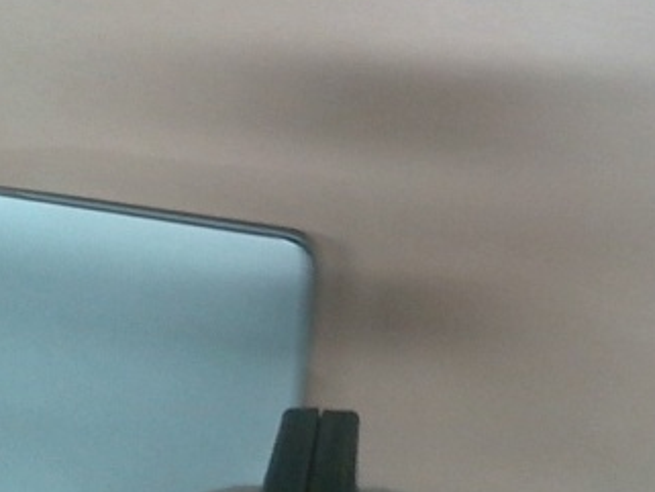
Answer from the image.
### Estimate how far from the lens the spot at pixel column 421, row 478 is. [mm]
The spot at pixel column 421, row 478 sits about 340 millimeters away.

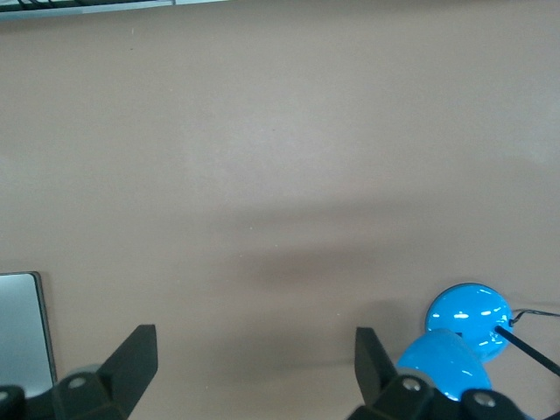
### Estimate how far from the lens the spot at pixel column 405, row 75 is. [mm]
The spot at pixel column 405, row 75 sits about 515 millimeters away.

